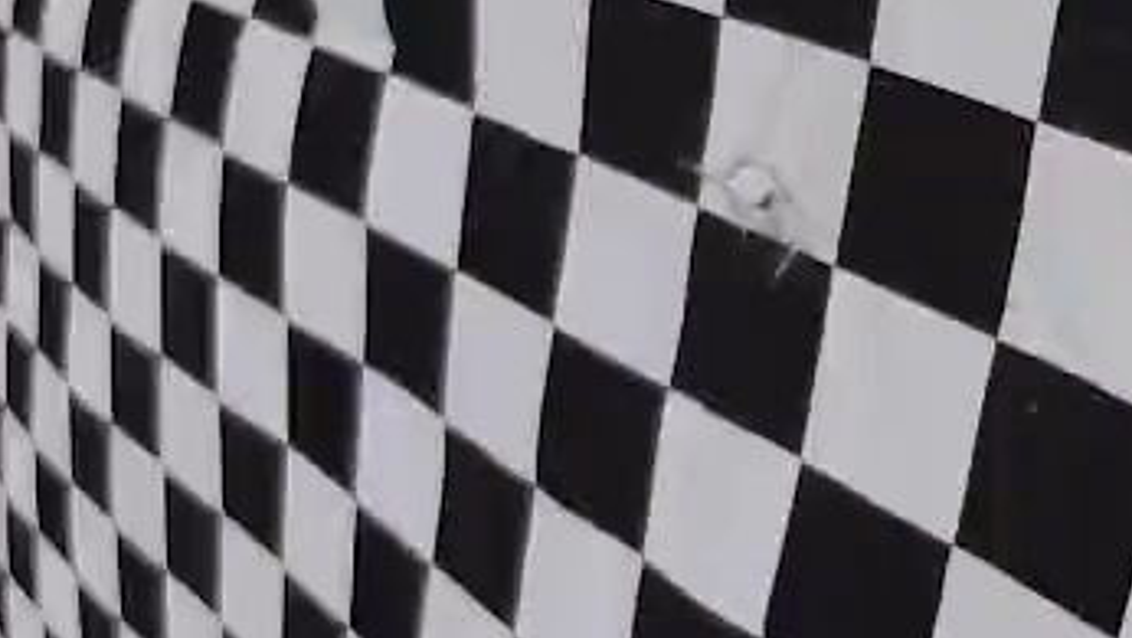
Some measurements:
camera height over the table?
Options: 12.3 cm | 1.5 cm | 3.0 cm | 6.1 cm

12.3 cm

